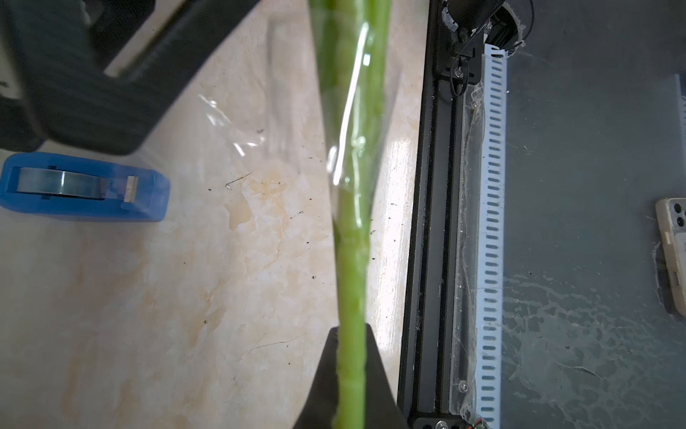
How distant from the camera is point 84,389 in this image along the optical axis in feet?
0.79

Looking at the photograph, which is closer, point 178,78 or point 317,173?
point 178,78

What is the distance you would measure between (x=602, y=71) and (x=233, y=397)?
697 millimetres

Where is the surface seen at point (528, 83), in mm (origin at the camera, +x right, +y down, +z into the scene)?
(284, -178, 373)

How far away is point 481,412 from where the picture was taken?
0.29 meters

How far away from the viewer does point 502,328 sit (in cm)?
31.4

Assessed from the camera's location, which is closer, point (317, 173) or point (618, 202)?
point (317, 173)

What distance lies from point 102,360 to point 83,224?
0.14 m

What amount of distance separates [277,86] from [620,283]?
55.5cm

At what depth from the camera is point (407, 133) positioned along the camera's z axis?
333 millimetres

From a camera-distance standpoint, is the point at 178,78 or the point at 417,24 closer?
the point at 178,78

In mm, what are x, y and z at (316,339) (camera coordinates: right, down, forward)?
(-35, 145, 280)

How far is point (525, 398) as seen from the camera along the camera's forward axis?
306 mm

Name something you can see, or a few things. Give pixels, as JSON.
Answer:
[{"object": "glossy clear tape strip", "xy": [353, 111]}]

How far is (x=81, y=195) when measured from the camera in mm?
224

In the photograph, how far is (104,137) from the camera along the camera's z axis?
0.170 ft

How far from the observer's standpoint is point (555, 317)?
32.8 cm

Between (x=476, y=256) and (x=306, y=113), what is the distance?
0.945 ft
